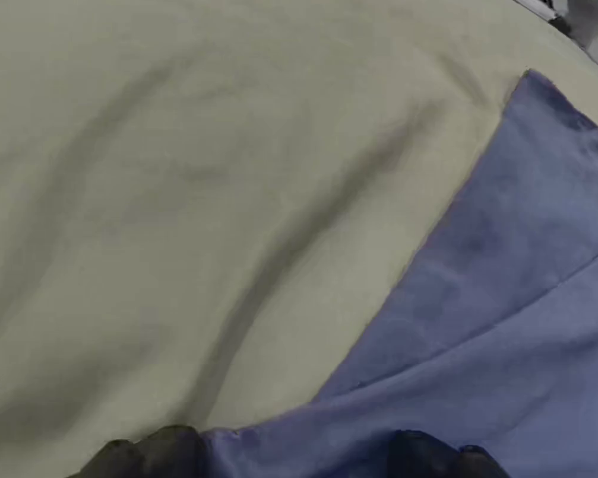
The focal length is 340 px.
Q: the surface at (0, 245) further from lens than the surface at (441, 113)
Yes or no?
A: no
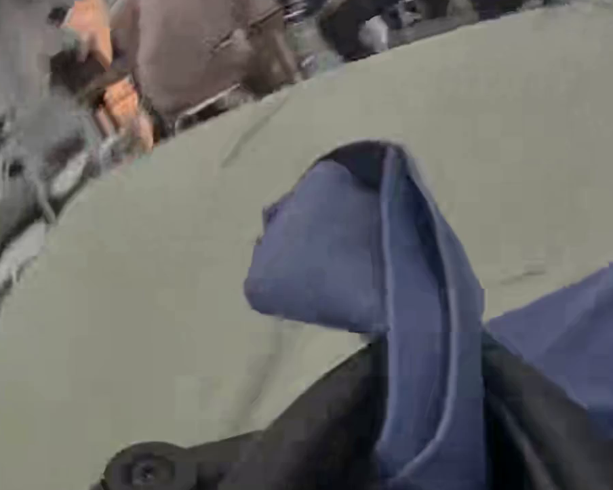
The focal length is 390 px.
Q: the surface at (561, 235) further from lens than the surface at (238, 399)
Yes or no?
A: no
